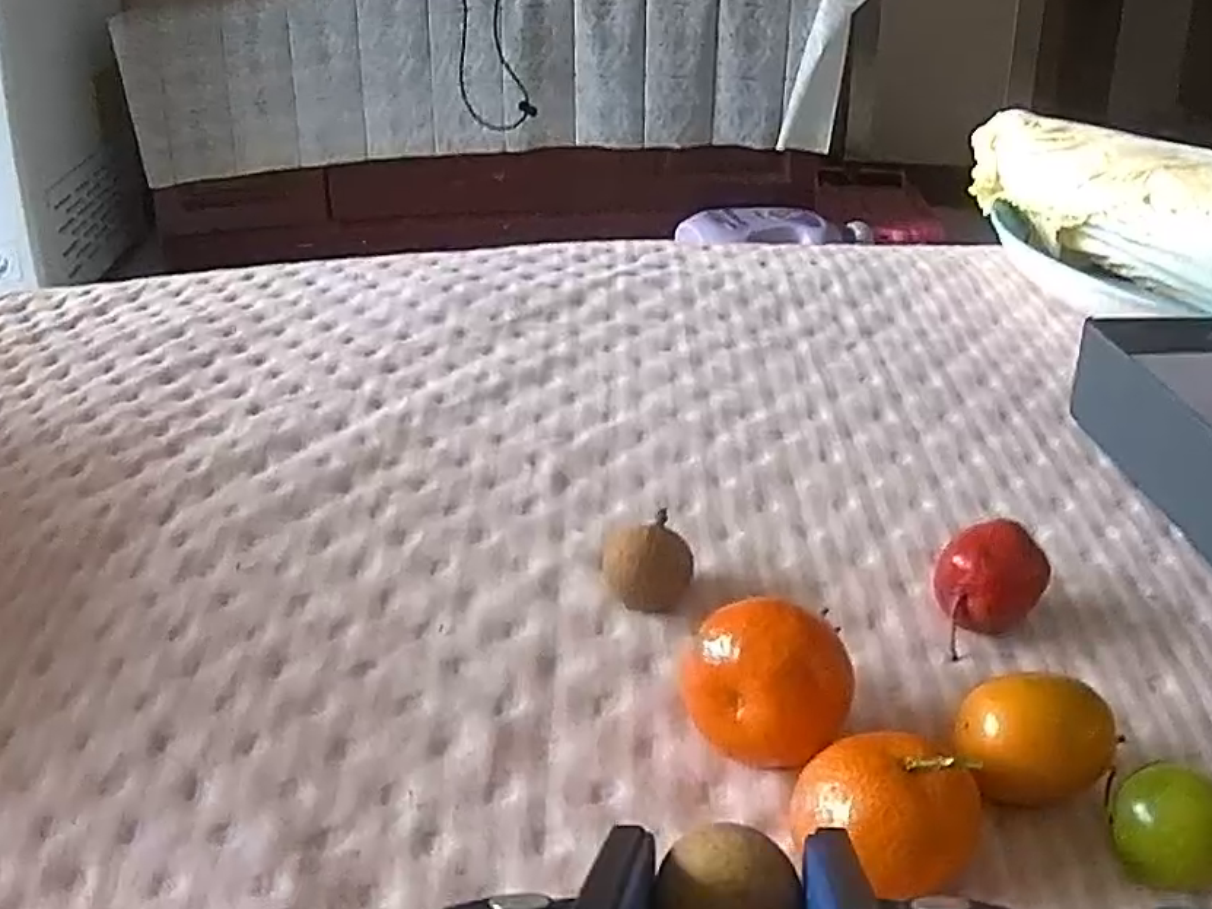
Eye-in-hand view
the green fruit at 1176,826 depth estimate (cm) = 22.2
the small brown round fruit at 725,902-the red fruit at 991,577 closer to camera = small brown round fruit
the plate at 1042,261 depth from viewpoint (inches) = 18.6
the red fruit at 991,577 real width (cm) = 3.3
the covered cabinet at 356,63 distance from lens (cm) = 153.9
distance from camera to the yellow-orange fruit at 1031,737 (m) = 0.241
